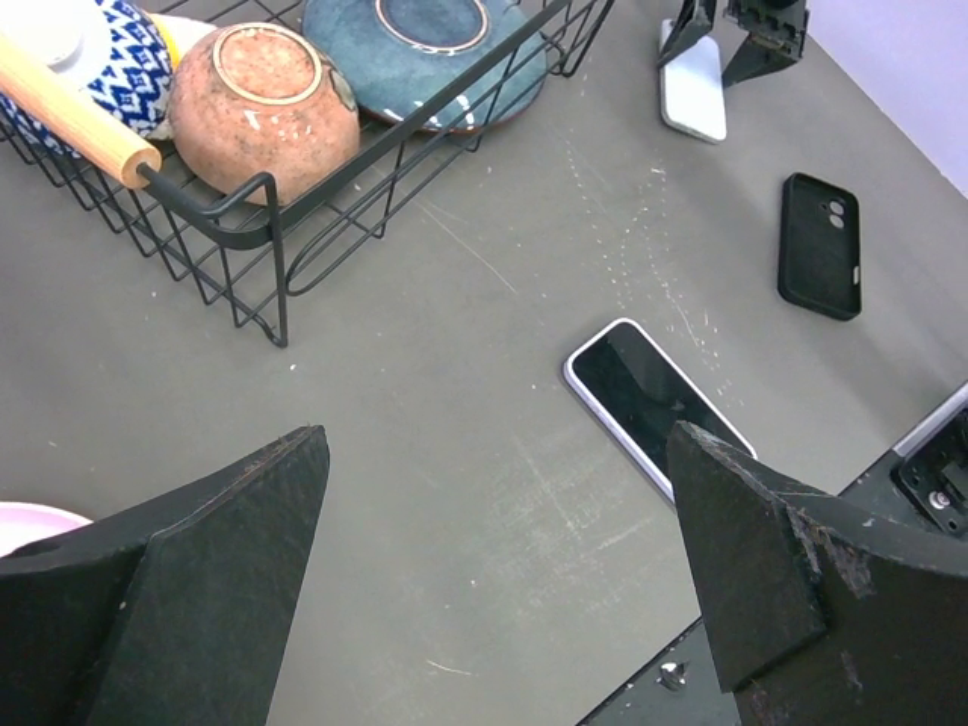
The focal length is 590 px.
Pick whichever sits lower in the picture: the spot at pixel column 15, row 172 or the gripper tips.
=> The gripper tips are lower in the picture.
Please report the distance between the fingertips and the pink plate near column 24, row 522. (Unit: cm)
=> I'd put it at 30.4 cm.
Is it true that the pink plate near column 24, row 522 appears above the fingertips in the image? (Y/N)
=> N.
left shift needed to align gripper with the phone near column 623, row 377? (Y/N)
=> N
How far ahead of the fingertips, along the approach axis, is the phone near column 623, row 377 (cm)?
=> Roughly 19.5 cm.
